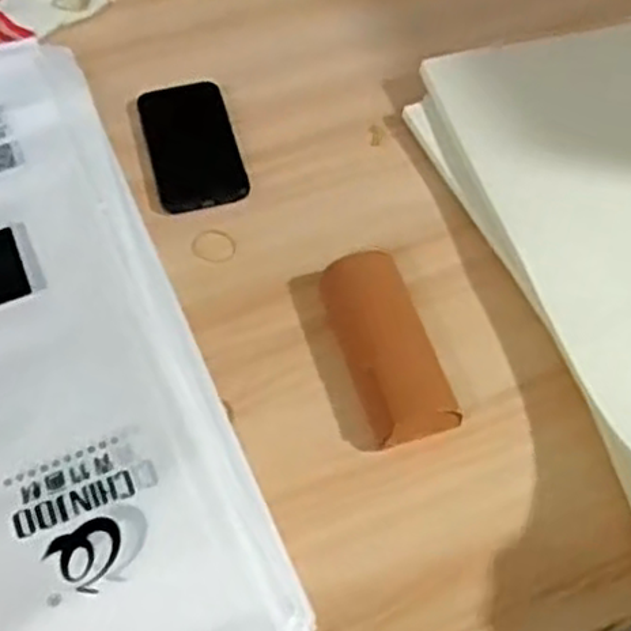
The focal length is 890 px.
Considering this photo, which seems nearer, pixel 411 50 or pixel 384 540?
pixel 384 540

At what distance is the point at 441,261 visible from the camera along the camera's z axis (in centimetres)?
73.1

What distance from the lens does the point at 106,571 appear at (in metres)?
0.573

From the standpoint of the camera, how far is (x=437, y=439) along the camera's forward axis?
645 mm

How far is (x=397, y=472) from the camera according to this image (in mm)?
628

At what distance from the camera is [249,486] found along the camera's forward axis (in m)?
0.616

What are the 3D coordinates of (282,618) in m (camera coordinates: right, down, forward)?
(-0.021, 0.193, 0.565)

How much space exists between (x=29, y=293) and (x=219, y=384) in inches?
6.45

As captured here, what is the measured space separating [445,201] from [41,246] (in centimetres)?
33.3

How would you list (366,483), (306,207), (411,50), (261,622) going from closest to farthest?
(261,622), (366,483), (306,207), (411,50)

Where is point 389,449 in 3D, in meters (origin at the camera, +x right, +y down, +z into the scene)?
(0.054, 0.097, 0.637)

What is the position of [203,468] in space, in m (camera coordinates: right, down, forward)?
(-0.076, 0.105, 0.613)

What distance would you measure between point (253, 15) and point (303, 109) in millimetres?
132

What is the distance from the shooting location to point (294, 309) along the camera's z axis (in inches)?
28.07

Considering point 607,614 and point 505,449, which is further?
point 505,449

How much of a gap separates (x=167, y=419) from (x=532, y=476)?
261mm

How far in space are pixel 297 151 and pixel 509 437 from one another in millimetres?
328

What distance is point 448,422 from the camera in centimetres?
63.3

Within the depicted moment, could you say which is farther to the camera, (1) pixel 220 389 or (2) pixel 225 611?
(1) pixel 220 389

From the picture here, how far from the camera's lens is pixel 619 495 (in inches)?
23.99

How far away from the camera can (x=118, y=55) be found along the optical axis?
2.876 feet

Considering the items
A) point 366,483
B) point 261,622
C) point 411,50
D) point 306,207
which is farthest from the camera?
point 411,50

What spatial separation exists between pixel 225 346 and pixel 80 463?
0.143 metres
